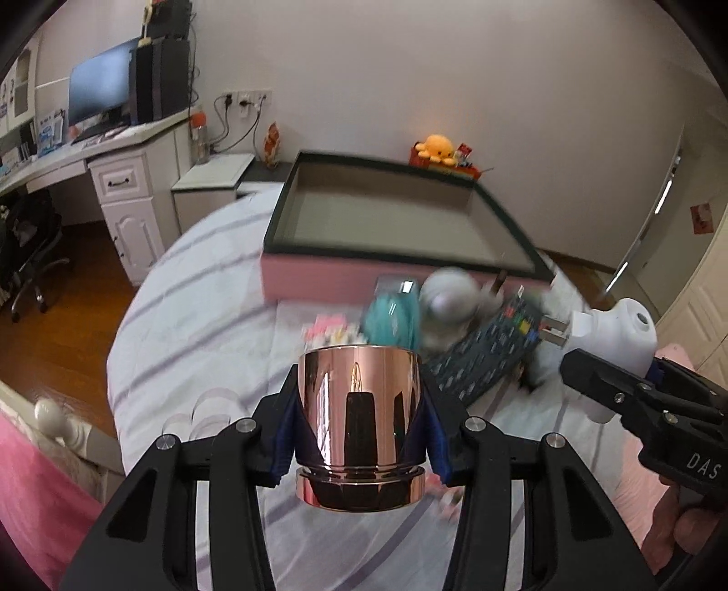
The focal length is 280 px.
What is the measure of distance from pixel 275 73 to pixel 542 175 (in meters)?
1.69

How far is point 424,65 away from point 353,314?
54.94 inches

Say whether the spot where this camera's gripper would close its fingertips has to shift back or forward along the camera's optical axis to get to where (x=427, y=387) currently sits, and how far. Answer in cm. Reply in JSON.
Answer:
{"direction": "back", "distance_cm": 3.3}

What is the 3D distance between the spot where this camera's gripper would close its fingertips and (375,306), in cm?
7.7

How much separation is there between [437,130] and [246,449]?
1.56 m

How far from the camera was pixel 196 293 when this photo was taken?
0.22 m

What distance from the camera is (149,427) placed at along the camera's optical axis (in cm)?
13.3

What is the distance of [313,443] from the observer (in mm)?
77

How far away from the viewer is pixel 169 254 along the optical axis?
25.5 cm

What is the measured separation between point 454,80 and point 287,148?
92.9 cm

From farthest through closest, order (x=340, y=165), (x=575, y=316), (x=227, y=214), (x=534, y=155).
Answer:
(x=534, y=155) > (x=340, y=165) > (x=227, y=214) > (x=575, y=316)

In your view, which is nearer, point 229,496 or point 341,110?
point 229,496

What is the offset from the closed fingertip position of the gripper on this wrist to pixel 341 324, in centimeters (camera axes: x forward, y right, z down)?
(7.2, -1.1, -1.7)

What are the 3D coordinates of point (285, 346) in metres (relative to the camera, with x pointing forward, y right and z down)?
(0.202, -0.053, 0.035)

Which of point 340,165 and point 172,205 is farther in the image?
point 172,205

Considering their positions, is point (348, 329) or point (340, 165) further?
point (340, 165)

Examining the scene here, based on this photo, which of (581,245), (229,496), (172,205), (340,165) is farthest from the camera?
(581,245)

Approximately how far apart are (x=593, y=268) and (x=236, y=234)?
10.257 ft

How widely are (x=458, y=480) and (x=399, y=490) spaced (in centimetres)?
2.0

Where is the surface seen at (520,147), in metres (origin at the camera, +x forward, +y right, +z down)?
(1.288, 0.976, -0.913)

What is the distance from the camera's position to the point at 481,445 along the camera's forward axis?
0.07 m

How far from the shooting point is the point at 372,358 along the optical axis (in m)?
0.09

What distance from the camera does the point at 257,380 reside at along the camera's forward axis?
0.581 feet

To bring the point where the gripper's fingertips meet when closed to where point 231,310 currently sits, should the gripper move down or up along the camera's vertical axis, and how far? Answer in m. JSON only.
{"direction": "up", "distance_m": 0.026}

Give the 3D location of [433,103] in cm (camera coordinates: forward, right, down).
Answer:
(112.5, 38.6, -99.1)

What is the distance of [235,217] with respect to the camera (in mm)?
313

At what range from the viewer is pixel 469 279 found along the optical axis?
20.0 centimetres
